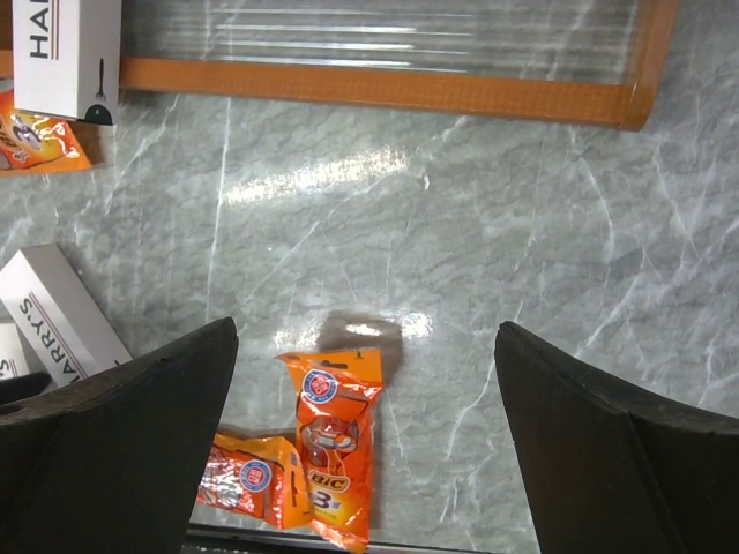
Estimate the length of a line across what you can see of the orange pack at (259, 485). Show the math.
Actual size: about 6.5 cm
Edge pixels: (251, 514), (275, 437)
Size in the image = sqrt((275 - 251)^2 + (514 - 437)^2) = 81 px
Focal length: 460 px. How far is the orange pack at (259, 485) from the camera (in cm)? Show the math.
Depth = focal length * actual size / size in the image = 460 * 6.5 / 81 = 36.9 cm
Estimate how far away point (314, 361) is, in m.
0.307
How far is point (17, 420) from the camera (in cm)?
6.7
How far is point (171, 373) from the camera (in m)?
0.104
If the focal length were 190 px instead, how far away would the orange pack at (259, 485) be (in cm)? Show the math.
Depth = focal length * actual size / size in the image = 190 * 6.5 / 81 = 15.2 cm
